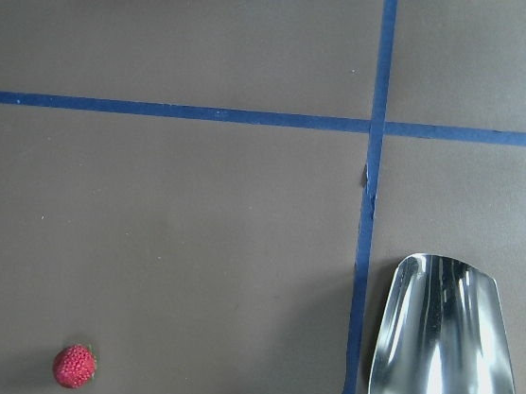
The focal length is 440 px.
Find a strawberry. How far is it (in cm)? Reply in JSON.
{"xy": [75, 364], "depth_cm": 32.7}
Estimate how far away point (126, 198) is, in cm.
35.0
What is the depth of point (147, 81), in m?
0.348
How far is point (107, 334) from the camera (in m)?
0.351
